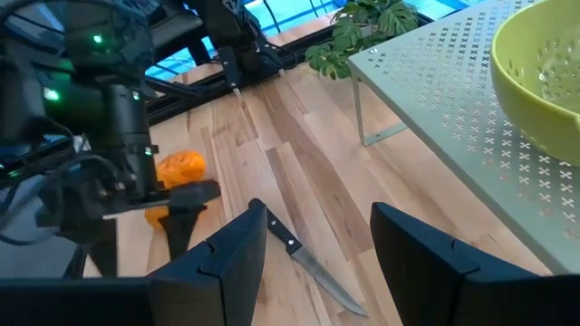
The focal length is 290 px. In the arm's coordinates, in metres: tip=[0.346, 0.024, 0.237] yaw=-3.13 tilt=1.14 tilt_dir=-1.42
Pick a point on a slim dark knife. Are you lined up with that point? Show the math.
Slim dark knife: at (304, 254)
Going straight down, the gripper lands: below the image
Offset right in the image ≈ -0.074 m
Offset up in the image ≈ 0.105 m
Image right, in the arm's axes = (cos(yaw), sin(yaw)) = (cos(-3.13), sin(-3.13)) = (-1.000, -0.012)
Image up, in the arm's axes = (-sin(yaw), cos(yaw)) = (0.012, -1.000)
Move = offset right × image right + offset up × image up = -0.074 × (-1.000, -0.012) + 0.105 × (0.012, -1.000) = (0.075, -0.104) m
Goal = tip + move = (0.346, 0.024) + (0.075, -0.104) = (0.421, -0.080) m
Distance to move = √(0.075² + (-0.104)²) = 0.128 m
Lined up (within 0.02 m)? 0.128 ≥ 0.02, so no
